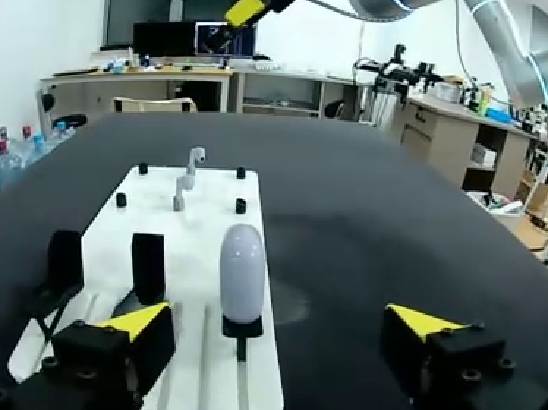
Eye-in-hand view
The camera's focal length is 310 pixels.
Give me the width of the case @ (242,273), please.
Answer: about 0.022 m
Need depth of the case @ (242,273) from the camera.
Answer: about 0.145 m
